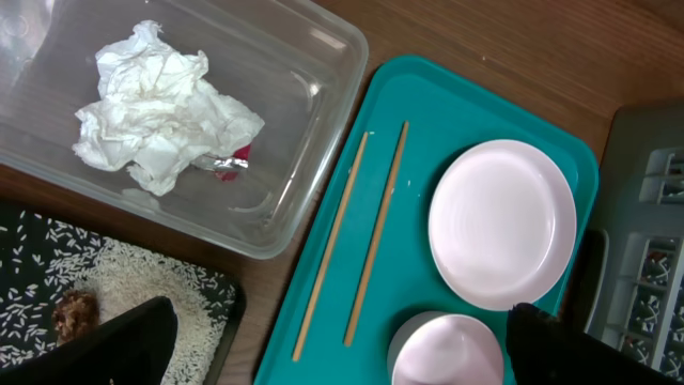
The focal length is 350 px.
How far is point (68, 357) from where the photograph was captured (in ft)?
0.200

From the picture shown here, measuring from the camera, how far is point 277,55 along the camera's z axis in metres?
0.340

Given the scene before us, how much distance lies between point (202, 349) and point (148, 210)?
142 millimetres

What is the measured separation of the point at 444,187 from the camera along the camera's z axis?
37.3 centimetres

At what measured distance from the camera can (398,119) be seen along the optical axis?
1.216 feet

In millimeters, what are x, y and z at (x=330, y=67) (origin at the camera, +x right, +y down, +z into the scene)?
(-13, -126, 347)

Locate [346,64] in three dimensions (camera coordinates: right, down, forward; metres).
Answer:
(0.003, -0.105, 0.283)

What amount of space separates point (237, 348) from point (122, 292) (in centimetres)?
11.6

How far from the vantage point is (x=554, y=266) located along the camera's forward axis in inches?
15.64

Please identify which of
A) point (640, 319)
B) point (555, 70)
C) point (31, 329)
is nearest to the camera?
point (31, 329)

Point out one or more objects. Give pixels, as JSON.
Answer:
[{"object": "tub", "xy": [322, 64]}]

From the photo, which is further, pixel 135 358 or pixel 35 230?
pixel 35 230

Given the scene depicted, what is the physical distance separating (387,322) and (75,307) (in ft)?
0.930

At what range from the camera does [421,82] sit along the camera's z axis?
0.378 metres

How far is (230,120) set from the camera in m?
0.287

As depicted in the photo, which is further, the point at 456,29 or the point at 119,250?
the point at 456,29

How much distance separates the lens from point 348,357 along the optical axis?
1.165 ft

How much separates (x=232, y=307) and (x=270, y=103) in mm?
199
